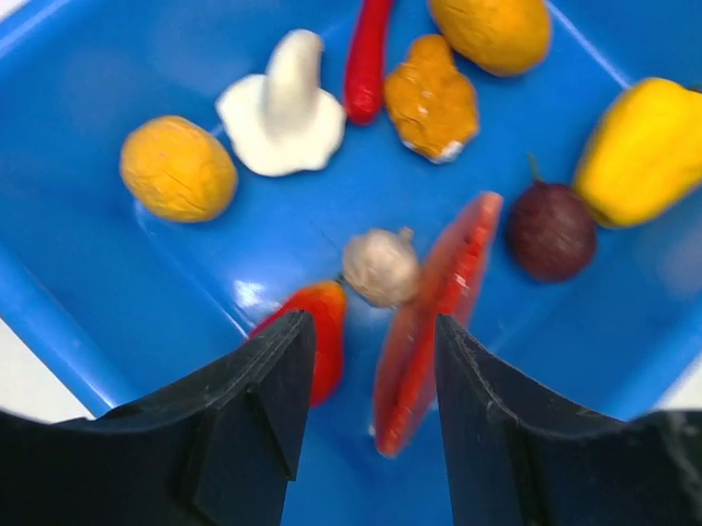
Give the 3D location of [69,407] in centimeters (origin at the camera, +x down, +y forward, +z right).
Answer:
(9.1, 30.9, -17.6)

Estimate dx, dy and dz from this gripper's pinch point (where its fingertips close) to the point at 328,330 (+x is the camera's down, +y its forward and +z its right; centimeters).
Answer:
(1.9, 11.9, -1.9)

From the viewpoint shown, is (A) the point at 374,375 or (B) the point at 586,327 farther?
(A) the point at 374,375

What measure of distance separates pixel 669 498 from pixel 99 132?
0.990 feet

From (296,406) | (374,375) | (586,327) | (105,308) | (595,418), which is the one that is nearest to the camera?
(595,418)

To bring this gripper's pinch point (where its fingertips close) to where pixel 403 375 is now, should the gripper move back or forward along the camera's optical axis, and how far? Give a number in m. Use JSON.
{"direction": "forward", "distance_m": 0.109}

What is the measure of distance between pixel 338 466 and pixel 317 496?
0.049 m

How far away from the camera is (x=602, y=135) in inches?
11.09

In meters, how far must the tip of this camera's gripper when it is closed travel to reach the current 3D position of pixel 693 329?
0.146

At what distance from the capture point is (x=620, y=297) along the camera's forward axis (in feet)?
0.825

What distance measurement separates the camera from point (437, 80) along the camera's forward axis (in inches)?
12.32

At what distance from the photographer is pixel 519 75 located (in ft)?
1.087

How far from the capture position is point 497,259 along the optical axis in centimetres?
31.5

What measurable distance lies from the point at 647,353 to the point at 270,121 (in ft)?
0.812

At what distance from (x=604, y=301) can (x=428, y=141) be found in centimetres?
14.6

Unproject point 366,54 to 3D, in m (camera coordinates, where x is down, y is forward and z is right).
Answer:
(-0.137, 0.312, 0.011)

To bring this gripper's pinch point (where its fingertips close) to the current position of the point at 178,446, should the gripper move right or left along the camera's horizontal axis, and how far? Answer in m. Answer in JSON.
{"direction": "left", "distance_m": 0.028}

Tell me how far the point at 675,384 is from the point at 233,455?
0.627 ft

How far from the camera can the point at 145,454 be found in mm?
51

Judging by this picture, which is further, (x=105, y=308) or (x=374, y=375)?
(x=374, y=375)

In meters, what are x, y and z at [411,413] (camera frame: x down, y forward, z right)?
(0.078, 0.244, 0.032)

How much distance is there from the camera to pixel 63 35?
0.218m

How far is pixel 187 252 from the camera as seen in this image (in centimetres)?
31.9

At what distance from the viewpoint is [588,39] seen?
13.12 inches

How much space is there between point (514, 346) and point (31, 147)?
0.960ft

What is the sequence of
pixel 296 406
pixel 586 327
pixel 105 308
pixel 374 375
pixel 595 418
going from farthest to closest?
pixel 374 375
pixel 586 327
pixel 105 308
pixel 296 406
pixel 595 418

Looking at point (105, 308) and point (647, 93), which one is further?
point (647, 93)
